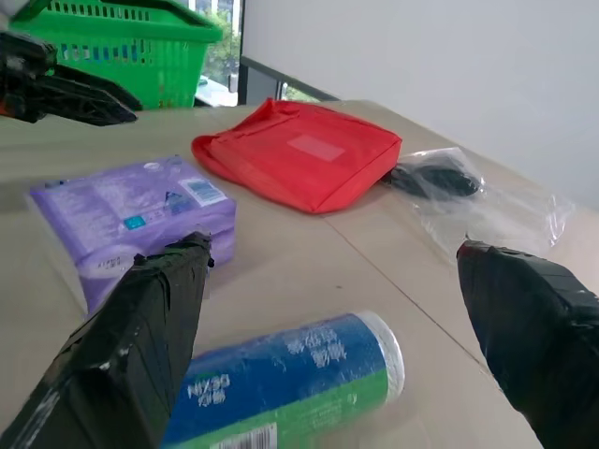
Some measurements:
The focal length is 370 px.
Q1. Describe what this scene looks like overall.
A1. Several everyday items are spread out on a light tabletop, including a purple package, a blue and green cylinder, a red fabric item and a clear plastic bag with something black in it. A green basket stands at the back near a window, with a pale wall to the right. Black gripper fingers show at the left and right edges.

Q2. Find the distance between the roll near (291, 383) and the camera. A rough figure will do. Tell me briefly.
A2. It's 7 inches away.

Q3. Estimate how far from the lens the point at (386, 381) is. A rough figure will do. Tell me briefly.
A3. It's about 8 inches away.

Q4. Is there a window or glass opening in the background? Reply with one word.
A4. Yes

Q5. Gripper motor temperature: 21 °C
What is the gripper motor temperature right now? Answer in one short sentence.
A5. The gripper motor temperature is 21 °C.

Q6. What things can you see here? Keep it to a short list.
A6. Basket, purple package, red pouch, plastic bag, blue and green cylinder, gripper fingers

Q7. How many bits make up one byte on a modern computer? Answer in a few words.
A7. Eight bits

